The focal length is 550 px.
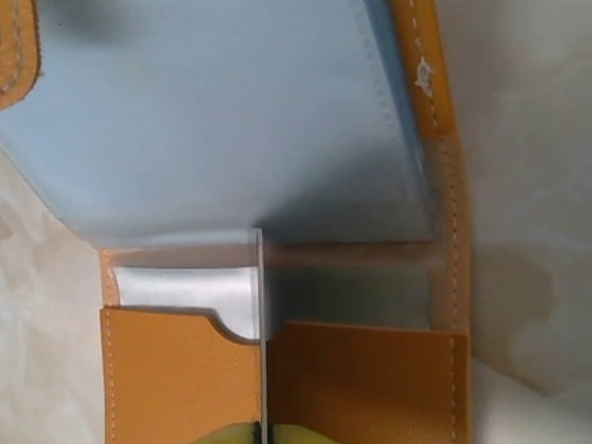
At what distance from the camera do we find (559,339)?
10.6cm

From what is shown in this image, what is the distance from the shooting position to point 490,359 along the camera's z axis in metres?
0.11

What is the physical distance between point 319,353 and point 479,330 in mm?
34

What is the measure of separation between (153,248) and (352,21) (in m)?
0.08

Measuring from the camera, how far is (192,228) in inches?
4.87

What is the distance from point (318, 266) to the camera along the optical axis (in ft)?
0.41

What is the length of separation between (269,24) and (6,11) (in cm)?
3.8

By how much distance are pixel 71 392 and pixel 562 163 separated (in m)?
0.15

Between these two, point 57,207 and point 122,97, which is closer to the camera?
point 122,97

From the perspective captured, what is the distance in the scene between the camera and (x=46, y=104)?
105 mm

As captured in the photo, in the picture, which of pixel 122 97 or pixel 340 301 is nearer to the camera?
pixel 122 97

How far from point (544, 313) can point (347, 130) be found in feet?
0.17

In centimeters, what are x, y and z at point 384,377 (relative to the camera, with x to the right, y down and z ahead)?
(1.8, 3.2, 11.3)

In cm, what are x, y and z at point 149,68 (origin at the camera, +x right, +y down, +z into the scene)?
(-2.6, -2.7, 9.5)

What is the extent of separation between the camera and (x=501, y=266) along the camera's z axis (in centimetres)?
11.0

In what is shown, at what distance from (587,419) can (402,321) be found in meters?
0.04

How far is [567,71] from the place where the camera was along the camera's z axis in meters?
0.10

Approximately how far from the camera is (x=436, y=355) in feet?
0.36

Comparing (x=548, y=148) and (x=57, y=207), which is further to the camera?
(x=57, y=207)

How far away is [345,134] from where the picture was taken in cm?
9.7

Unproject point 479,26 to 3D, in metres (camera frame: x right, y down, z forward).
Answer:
(0.036, -0.038, 0.110)
